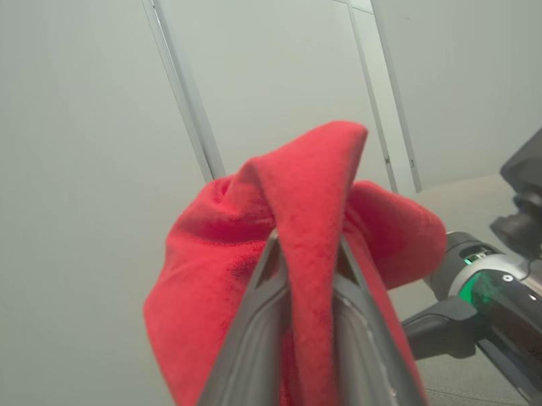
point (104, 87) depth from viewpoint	70.5 cm
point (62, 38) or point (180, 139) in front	point (62, 38)
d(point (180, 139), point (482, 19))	89.6 cm
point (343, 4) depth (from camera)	116.1 cm
